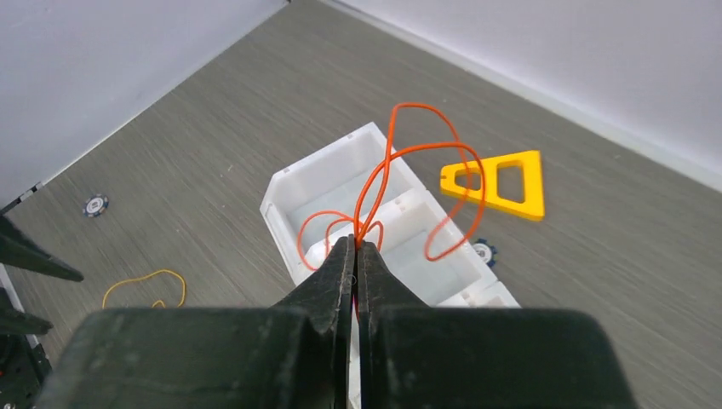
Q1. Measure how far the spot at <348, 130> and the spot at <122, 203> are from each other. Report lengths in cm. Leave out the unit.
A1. 36.8

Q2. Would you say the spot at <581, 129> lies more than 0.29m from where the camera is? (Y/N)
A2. Y

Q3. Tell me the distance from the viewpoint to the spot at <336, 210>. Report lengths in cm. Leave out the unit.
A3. 49.7

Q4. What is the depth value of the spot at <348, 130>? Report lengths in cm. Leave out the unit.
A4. 56.5

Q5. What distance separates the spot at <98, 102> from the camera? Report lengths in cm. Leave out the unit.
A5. 67.1

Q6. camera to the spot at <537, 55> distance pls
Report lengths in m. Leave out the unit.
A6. 0.515

